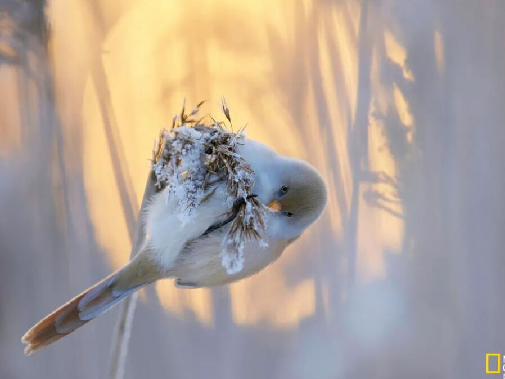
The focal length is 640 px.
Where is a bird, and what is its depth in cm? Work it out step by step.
Pixel: (199, 240)
Edge pixels: (22, 339), (319, 173)
Size in the image = sqrt((319 - 22)^2 + (339 - 173)^2) = 340 px
Real size: about 14.5 cm
Distance from the camera = focal length * real size / size in the image = 640 * 14.5 / 340 = 27.3 cm
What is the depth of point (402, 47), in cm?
34.6
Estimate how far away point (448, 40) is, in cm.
34.4
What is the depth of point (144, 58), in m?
0.355
